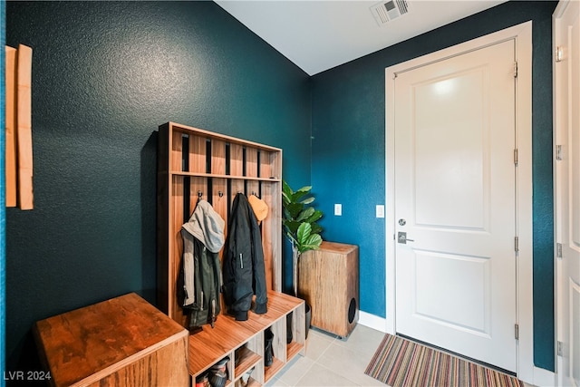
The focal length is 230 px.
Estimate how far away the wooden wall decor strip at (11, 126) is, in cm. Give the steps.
Endpoints: (11, 47), (10, 207)
True size ~ 33.9 cm
Apparent size = sqrt((11 - 10)**2 + (207 - 47)**2) = 160 px
Depth = focal length * true size / apparent size = 230 * 33.9 / 160 = 48.7 cm
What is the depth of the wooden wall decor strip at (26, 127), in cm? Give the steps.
Endpoints: (24, 45), (25, 210)
True size ~ 35.9 cm
Apparent size = sqrt((25 - 24)**2 + (210 - 45)**2) = 165 px
Depth = focal length * true size / apparent size = 230 * 35.9 / 165 = 50.0 cm
